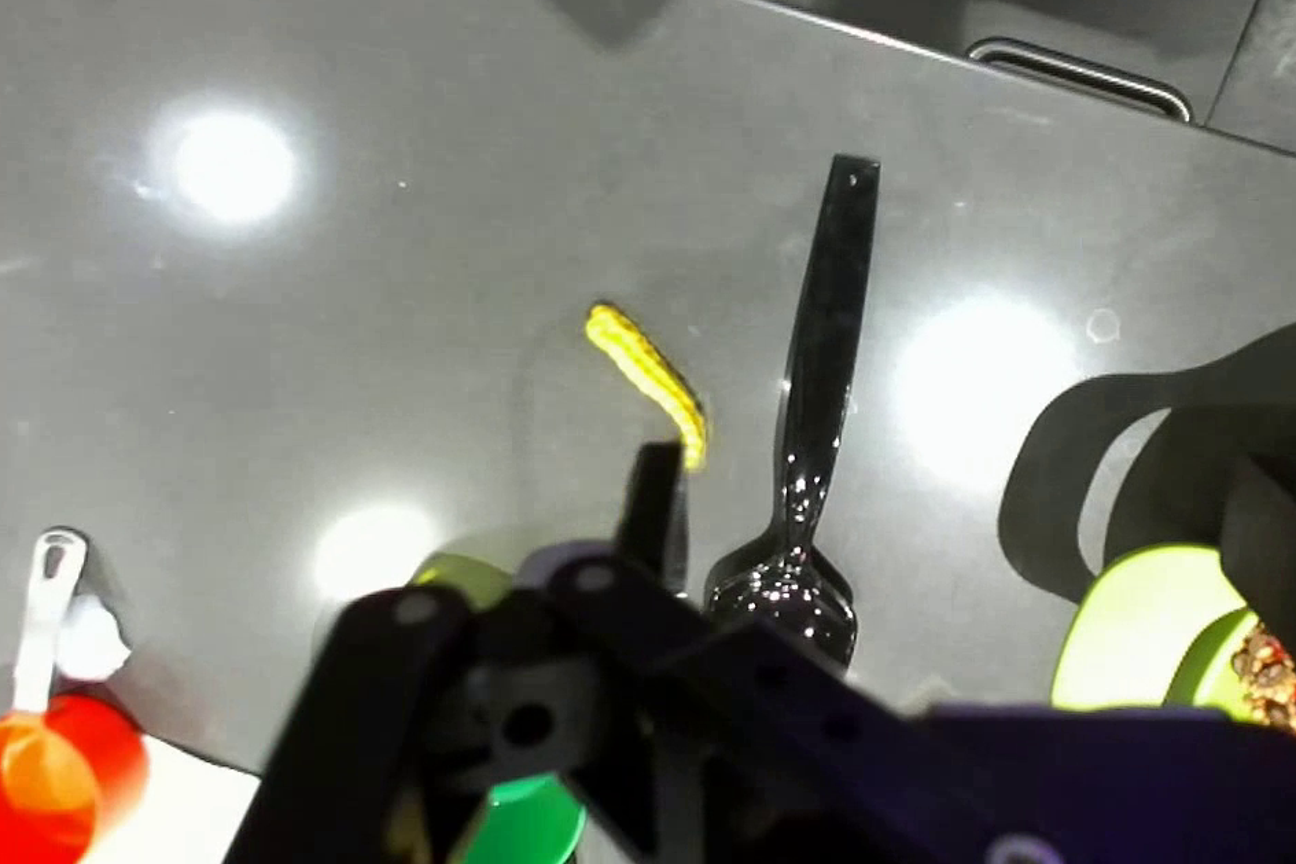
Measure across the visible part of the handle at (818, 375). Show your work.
Physical size ~ 15.2 cm
Edges: (789, 558), (854, 158)
Size in pixels = sqrt((854 - 789)**2 + (558 - 158)**2) = 405 px
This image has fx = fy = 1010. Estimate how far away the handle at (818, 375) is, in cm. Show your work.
Distance from the camera = focal length * physical size / size in pixels = 1010 * 15.2 / 405 = 37.9 cm
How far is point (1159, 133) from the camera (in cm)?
33.5
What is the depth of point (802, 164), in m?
0.35
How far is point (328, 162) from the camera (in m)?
0.36
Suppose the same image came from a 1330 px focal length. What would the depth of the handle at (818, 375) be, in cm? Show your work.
Distance from the camera = focal length * physical size / size in pixels = 1330 * 15.2 / 405 = 49.9 cm
